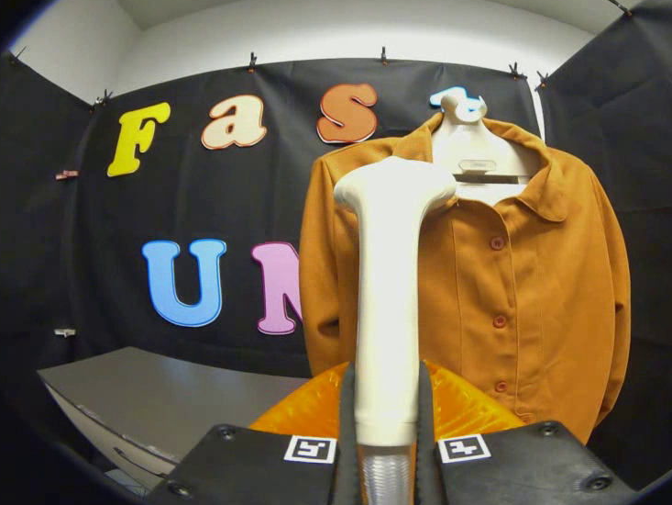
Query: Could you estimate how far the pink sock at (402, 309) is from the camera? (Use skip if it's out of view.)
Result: skip
Query: distance camera the orange buttoned shirt at (528, 295)
(Use skip if it's out of view.)
Result: The range from the camera to the orange buttoned shirt at (528, 295) is 28.8cm.
Query: I'd like the distance from the camera to the spot at (258, 436).
Result: Measured from the camera, the spot at (258, 436) is 7.1cm away.
